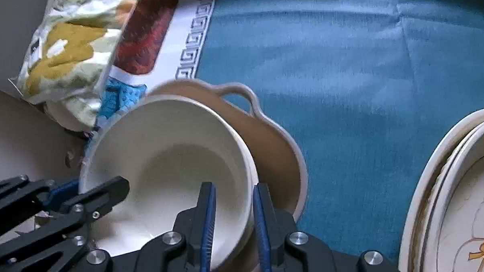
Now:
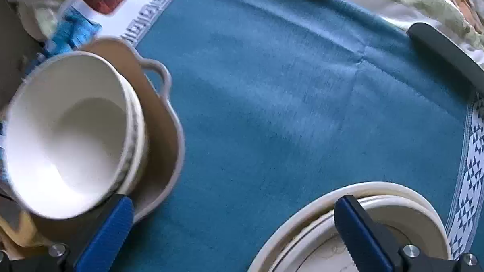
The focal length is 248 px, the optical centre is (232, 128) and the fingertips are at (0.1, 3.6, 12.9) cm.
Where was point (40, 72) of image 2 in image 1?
[106, 135]
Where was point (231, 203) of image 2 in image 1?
[354, 198]
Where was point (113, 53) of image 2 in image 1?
[181, 92]
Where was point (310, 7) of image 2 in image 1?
out of view
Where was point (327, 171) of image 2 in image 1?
[425, 127]
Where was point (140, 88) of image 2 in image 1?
[227, 113]
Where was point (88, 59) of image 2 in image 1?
[160, 104]
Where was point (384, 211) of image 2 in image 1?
out of view
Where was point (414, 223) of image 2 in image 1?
out of view
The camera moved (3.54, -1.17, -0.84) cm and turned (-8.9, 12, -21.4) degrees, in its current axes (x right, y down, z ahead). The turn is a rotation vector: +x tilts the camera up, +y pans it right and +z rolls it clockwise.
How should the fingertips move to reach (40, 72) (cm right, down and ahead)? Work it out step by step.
In image 1: (106, 135)
Lens distortion: too large to triangulate
Depth by eye ≈ 14.0 cm
Right of the camera ≈ -14.3 cm
Down from the camera ≈ -4.1 cm
From the fingertips = (right, down, depth) - fingertips = (-14.3, -4.1, 14.0) - (0.1, 3.6, 12.9) = (-14.4, -7.7, 1.1) cm
If I closed now, would that point be between the fingertips? no
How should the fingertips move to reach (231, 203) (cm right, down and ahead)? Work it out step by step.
In image 1: (354, 198)
Lens distortion: too large to triangulate
Depth by eye ≈ 19.5 cm
Right of the camera ≈ 0.0 cm
Down from the camera ≈ 6.1 cm
From the fingertips = (right, down, depth) - fingertips = (0.0, 6.1, 19.5) - (0.1, 3.6, 12.9) = (-0.1, 2.5, 6.6) cm
If I closed now, would that point be between the fingertips? no
